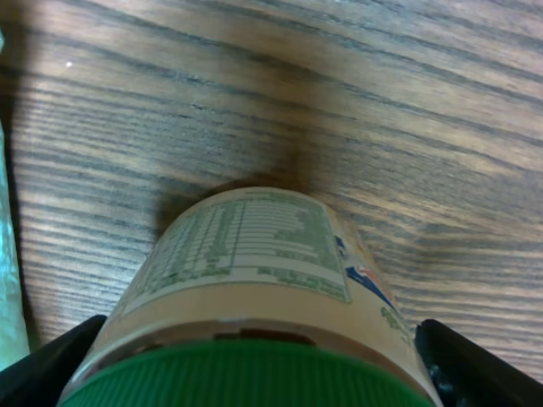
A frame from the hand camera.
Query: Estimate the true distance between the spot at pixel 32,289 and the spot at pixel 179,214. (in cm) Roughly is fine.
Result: about 6 cm
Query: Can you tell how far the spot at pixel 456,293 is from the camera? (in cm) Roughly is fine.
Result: about 12 cm
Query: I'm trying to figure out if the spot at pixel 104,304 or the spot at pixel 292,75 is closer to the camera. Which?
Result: the spot at pixel 292,75
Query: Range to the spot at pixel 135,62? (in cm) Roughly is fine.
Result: about 9 cm
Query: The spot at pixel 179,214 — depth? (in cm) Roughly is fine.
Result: about 11 cm
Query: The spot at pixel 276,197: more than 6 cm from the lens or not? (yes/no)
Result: yes
